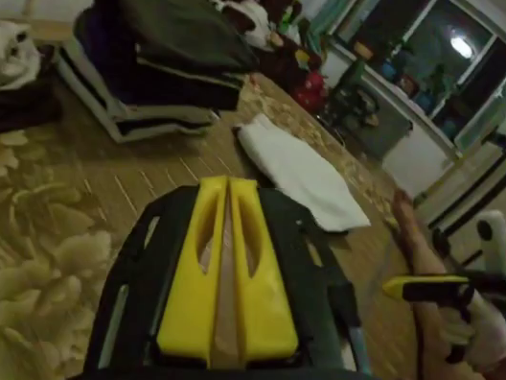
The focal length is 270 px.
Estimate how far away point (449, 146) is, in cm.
282.1
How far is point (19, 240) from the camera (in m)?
0.307
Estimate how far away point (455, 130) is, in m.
2.811
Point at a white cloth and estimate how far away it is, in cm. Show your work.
Location: (287, 160)
Opposite edges: (247, 125), (360, 227)
Span in the image = √((360 - 247)² + (227 - 125)²) = 152 px
Real span ≈ 43.7 cm
Depth = focal length × real span / span in the image = 270 × 43.7 / 152 = 77.6 cm
